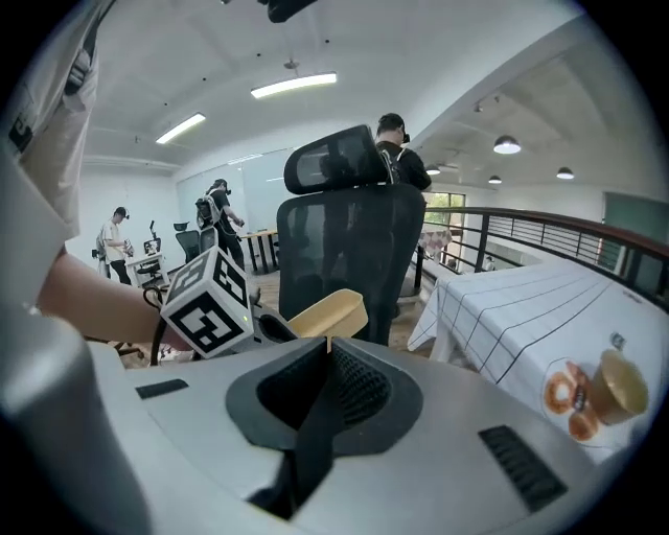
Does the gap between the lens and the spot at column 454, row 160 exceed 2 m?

Yes.

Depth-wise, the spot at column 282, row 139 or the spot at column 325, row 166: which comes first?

spot at column 325, row 166

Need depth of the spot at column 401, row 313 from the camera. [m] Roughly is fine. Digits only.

1.4

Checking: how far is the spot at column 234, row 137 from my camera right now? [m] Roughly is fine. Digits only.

2.7

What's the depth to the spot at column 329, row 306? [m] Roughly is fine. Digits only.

0.3

